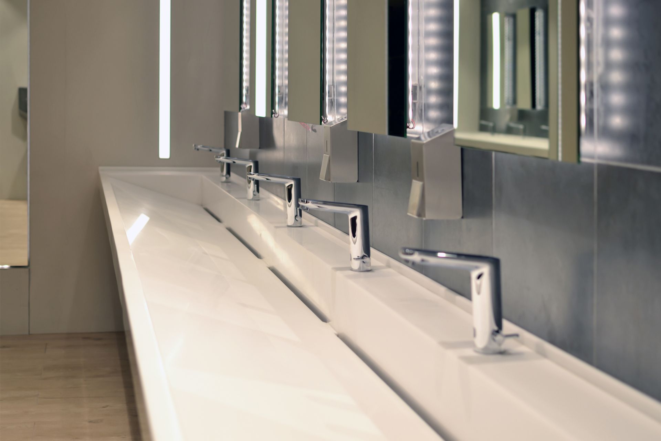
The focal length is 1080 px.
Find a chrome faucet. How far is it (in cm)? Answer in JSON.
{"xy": [479, 293], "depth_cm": 156.7}
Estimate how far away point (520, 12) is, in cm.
145.0
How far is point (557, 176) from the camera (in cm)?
154.1
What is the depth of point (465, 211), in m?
1.825
